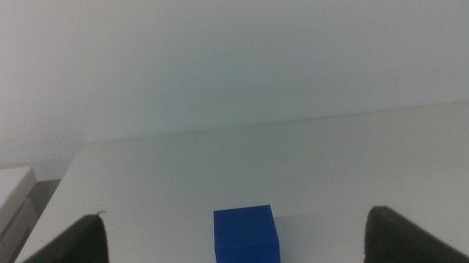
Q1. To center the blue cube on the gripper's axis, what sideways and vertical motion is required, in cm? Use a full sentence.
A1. To aim the arm at the blue cube, jog it 1.4 cm right and 12.4 cm down.

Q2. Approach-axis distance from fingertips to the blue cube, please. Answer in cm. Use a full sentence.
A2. Along the tool axis, the blue cube sits beyond the tool tip by 17.3 cm.

